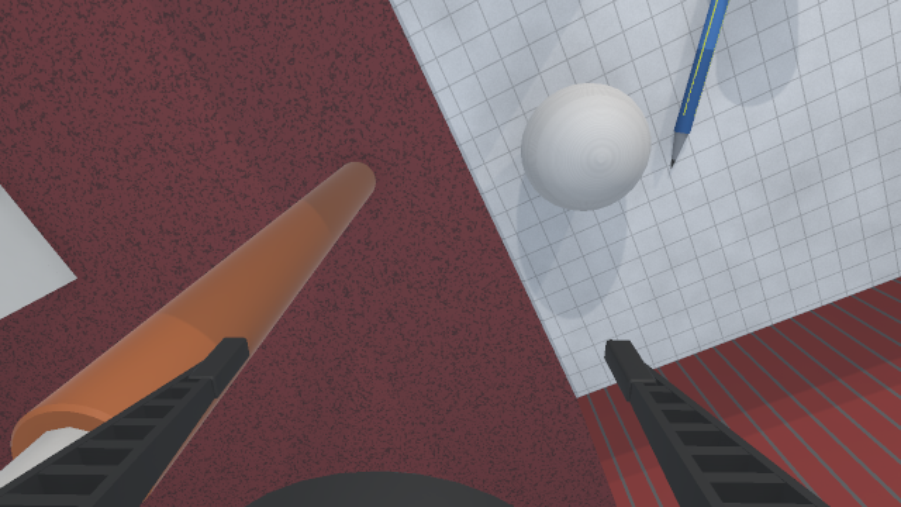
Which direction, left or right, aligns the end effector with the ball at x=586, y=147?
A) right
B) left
A
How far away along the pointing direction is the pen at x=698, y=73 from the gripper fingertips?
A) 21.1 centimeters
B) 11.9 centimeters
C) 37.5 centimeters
B
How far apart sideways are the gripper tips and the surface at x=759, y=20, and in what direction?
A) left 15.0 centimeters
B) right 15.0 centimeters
B
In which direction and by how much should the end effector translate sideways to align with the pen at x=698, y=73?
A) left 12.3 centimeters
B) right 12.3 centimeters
B
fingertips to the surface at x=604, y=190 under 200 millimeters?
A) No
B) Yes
B
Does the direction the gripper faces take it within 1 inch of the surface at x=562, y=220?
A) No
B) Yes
A
